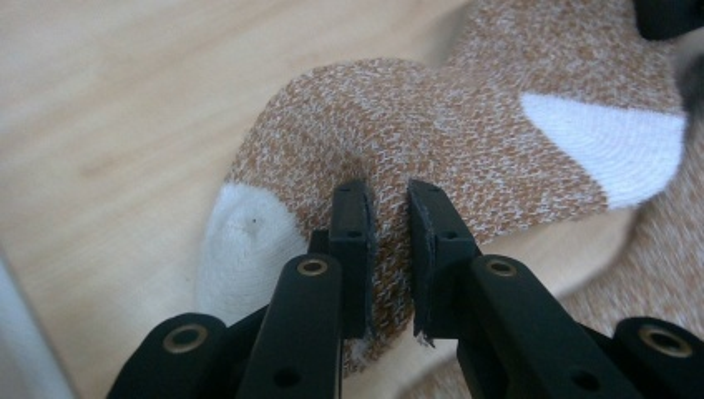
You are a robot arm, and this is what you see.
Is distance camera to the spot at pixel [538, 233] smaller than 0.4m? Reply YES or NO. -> YES
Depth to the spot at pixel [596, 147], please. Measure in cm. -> 13.1cm
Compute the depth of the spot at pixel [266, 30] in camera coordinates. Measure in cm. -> 21.4cm
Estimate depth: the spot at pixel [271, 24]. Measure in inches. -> 8.5in
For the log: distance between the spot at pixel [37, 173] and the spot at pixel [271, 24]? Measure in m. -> 0.145m
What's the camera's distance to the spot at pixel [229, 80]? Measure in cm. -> 19.7cm
